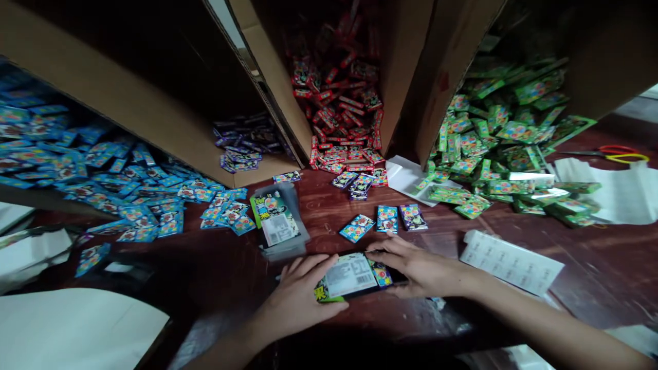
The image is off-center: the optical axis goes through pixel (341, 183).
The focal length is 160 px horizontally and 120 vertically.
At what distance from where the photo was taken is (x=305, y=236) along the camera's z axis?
37.8 cm

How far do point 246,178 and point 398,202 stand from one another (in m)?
0.498

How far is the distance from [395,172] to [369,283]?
0.356m

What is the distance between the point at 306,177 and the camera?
0.529 metres

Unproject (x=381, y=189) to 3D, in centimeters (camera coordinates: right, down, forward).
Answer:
(11.6, 2.3, 47.0)

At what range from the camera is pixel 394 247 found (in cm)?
27.9

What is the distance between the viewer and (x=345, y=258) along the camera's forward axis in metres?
0.317

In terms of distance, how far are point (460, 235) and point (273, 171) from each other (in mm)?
589

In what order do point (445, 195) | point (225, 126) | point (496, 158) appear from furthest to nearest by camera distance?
point (225, 126) > point (496, 158) > point (445, 195)

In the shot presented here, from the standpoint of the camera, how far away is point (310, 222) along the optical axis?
16.67 inches

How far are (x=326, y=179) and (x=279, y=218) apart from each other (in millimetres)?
202

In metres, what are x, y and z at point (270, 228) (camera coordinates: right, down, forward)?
(-0.167, 0.143, 0.390)

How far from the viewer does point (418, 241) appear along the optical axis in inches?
14.54

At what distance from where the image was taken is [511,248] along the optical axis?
12.59 inches

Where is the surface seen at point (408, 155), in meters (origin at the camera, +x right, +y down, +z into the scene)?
(0.259, -0.144, 0.628)

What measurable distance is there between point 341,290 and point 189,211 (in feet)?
1.669

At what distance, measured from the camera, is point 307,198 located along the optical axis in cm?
47.5

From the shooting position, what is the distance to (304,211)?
44.4 cm

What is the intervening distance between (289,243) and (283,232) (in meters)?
0.034

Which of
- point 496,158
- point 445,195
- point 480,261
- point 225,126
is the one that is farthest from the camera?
point 225,126

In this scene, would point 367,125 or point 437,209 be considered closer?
point 437,209

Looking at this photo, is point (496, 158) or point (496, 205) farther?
point (496, 158)
